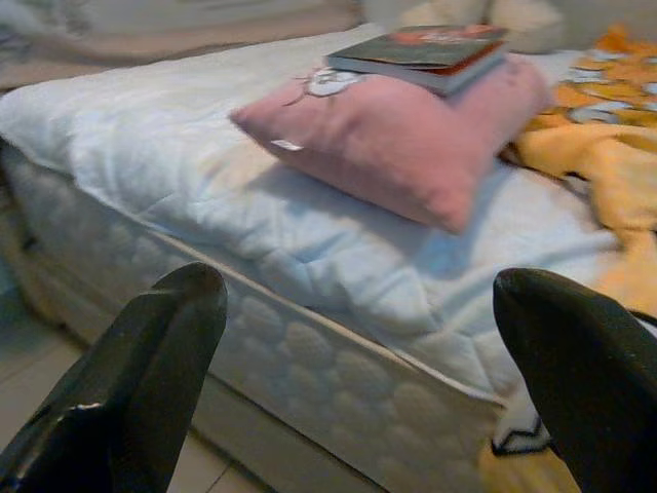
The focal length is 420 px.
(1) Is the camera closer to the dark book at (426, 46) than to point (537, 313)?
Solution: No.
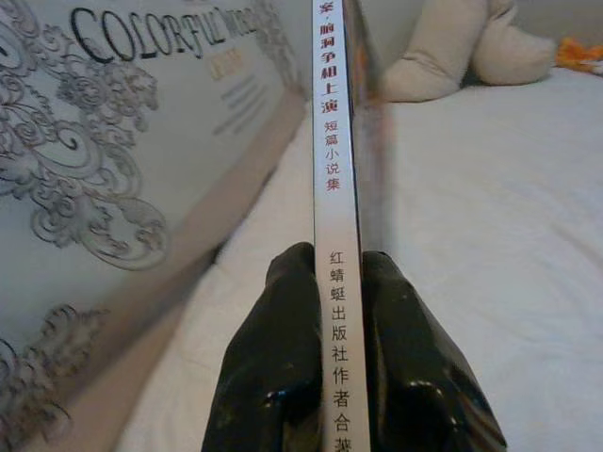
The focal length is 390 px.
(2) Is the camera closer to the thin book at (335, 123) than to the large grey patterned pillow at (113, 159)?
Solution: Yes.
